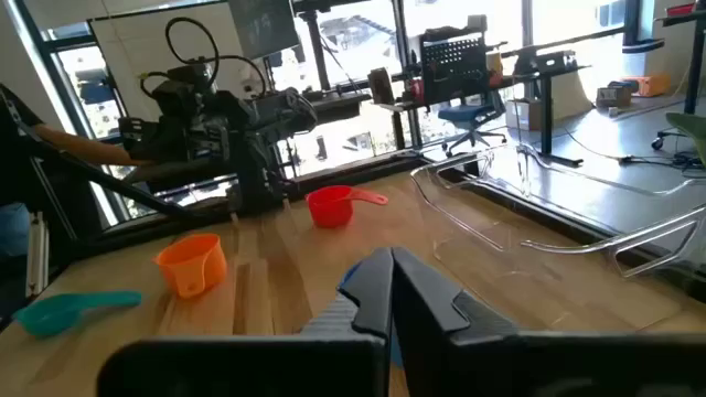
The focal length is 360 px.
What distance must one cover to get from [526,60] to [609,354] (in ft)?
10.461

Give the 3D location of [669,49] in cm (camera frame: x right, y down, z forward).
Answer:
(323.6, -157.5, 370.2)

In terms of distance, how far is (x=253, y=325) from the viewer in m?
0.395

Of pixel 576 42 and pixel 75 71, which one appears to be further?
pixel 576 42

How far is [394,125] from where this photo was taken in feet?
10.064

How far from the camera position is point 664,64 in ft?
12.312

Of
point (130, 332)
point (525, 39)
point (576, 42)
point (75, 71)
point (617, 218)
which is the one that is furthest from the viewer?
point (576, 42)

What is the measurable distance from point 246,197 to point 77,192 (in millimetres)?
332

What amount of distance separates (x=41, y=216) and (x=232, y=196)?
1.073ft

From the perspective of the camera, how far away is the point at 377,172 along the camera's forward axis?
80.7 cm

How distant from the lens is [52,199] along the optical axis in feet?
2.086

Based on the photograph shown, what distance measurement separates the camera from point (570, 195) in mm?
2528

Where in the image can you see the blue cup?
(397, 351)

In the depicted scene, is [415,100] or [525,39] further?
[525,39]

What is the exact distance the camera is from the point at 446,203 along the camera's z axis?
60.7 centimetres

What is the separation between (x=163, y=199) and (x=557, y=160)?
10.682ft

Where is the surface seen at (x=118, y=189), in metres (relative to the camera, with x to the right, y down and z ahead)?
(-0.447, -0.020, 0.659)

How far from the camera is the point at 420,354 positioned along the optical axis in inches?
2.90
